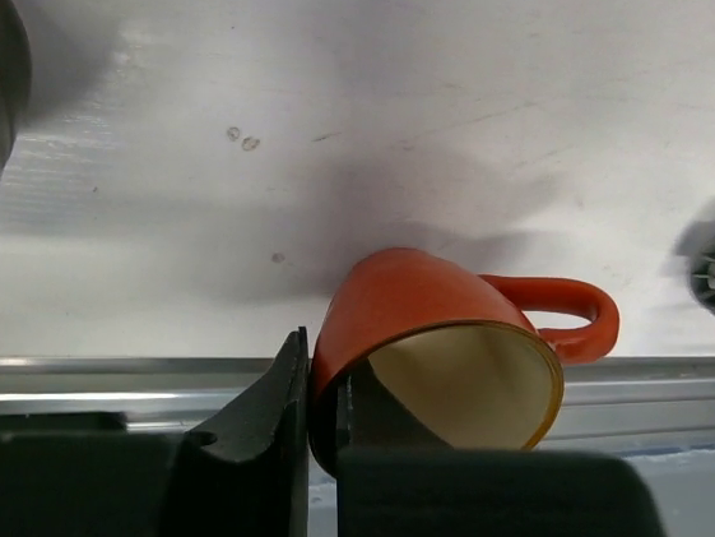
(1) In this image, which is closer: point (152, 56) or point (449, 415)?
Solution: point (152, 56)
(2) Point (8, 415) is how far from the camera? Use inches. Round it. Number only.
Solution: 7
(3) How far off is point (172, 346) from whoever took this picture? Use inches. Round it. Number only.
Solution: 7
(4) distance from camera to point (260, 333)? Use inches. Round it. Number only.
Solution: 7
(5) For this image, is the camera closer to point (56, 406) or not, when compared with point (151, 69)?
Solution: no
